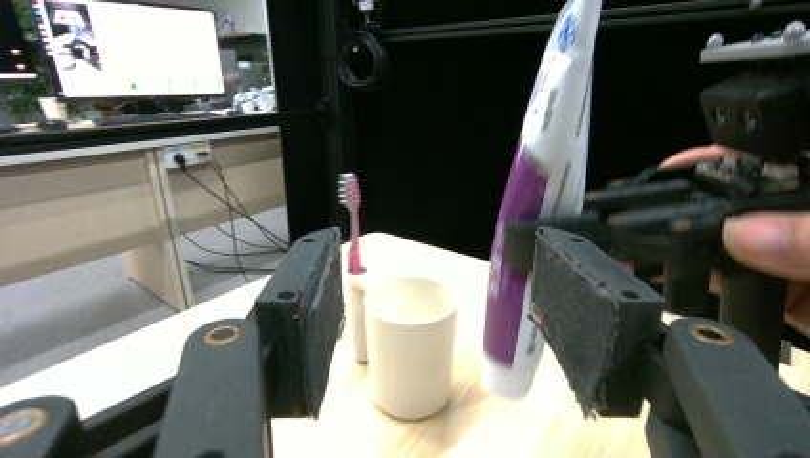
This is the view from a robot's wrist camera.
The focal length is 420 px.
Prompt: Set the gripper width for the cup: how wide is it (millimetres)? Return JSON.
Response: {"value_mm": 65}

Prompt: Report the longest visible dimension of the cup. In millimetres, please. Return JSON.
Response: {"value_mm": 114}

